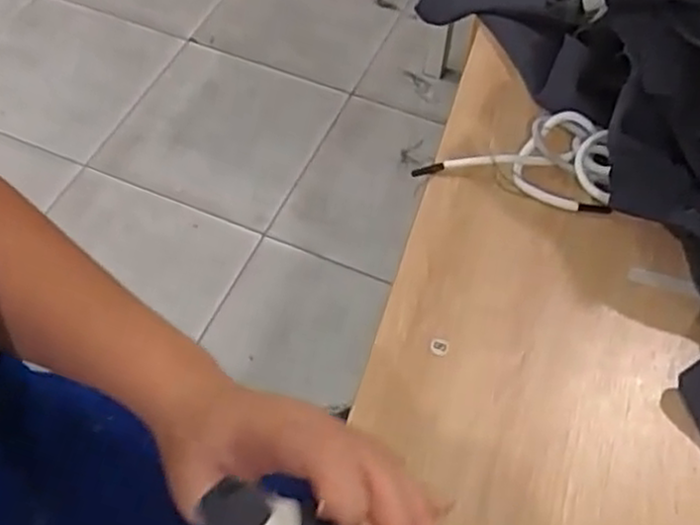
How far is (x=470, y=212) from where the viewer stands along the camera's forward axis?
516 mm

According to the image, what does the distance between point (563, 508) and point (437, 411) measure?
0.085m

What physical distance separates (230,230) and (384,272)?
308mm

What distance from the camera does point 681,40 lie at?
1.433 feet

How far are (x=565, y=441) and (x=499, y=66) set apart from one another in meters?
0.301

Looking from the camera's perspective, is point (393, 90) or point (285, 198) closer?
point (285, 198)

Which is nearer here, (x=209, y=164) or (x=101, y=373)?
(x=101, y=373)

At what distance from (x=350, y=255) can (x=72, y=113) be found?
0.669 metres

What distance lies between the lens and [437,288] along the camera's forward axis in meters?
0.485

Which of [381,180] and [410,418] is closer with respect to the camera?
[410,418]

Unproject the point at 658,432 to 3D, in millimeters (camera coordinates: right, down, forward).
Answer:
(178, 98, 437)

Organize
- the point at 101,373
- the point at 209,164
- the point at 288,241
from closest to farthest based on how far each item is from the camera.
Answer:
the point at 101,373 → the point at 288,241 → the point at 209,164

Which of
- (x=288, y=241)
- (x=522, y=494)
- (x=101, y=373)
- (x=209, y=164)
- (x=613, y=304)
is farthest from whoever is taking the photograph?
(x=209, y=164)

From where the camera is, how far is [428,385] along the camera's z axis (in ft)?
1.481

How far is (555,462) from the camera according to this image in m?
0.426

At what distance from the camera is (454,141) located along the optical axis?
1.825ft

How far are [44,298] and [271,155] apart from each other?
1184 millimetres

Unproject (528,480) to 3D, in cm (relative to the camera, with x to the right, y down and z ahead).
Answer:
(9.9, 12.0, 41.9)

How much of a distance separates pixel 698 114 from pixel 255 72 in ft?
4.358

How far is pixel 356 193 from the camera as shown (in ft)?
4.811

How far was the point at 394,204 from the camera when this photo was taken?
1.440 metres

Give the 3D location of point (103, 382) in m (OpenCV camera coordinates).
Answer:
(-0.122, 0.059, 0.372)

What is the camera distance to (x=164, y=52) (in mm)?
1722
